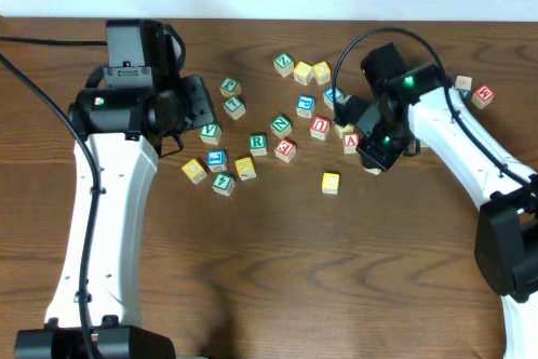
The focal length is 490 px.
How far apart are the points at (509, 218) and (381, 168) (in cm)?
32.1
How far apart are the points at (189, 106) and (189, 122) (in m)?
0.025
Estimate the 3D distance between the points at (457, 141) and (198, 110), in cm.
33.8
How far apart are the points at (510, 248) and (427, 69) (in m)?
0.267
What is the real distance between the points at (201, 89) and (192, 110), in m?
0.031
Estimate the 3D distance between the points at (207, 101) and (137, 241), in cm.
25.1
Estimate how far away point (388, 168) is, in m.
0.793
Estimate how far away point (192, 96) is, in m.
0.650
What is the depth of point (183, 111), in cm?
61.5
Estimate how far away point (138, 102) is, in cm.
47.5
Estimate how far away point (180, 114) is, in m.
0.607
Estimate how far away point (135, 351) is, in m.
0.399
